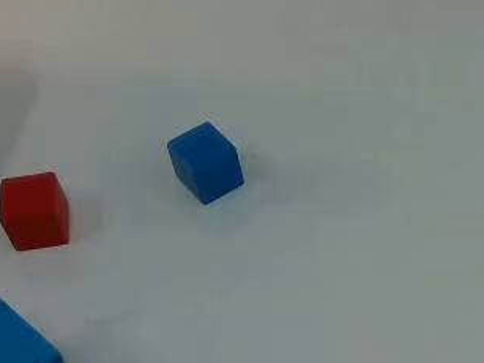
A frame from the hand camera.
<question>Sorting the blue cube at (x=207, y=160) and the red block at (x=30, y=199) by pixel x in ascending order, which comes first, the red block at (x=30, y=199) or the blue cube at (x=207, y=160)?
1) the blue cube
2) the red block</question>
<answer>2)</answer>
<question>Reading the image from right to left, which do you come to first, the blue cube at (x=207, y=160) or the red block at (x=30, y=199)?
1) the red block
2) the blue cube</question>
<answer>2)</answer>
